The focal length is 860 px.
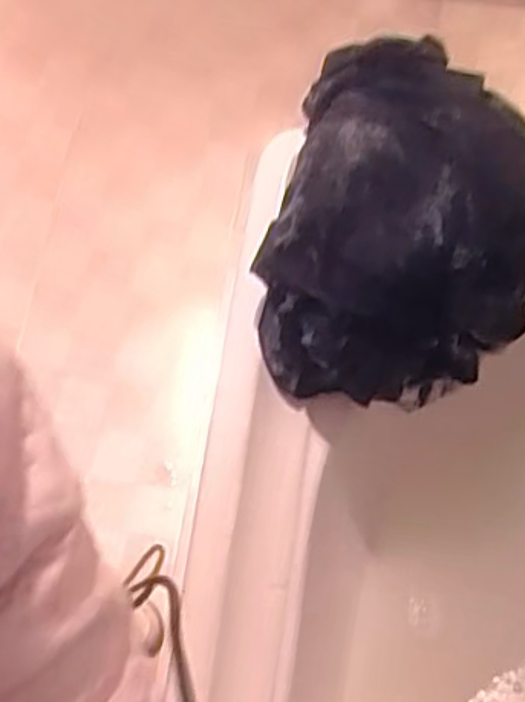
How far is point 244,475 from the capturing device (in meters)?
0.540

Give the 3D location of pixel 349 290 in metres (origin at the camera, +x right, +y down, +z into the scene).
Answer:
(0.046, -0.032, 0.462)

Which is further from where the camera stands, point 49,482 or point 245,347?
point 245,347

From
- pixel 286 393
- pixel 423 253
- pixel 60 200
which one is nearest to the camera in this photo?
pixel 423 253

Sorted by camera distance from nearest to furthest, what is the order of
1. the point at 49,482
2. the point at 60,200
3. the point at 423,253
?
1. the point at 49,482
2. the point at 423,253
3. the point at 60,200

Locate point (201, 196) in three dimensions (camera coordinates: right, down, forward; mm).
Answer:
(-113, -283, 1650)

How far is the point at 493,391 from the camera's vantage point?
573 millimetres

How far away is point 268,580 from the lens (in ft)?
1.740

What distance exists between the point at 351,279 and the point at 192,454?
89.7cm

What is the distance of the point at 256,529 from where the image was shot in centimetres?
53.6

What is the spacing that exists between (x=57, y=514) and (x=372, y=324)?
0.238m

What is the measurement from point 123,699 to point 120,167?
4.808 ft

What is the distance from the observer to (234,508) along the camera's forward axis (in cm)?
54.8

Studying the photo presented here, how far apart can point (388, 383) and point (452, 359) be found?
0.043m

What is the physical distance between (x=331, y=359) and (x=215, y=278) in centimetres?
106.7

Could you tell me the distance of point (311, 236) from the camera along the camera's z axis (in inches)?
18.32

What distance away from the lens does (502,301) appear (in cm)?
45.1

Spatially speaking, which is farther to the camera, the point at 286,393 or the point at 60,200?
the point at 60,200

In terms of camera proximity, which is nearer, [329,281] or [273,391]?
[329,281]

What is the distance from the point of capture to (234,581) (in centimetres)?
54.4

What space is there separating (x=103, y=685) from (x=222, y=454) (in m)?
0.266

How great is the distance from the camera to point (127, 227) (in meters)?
1.600

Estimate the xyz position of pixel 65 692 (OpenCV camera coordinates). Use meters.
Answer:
(-0.065, 0.112, 0.273)
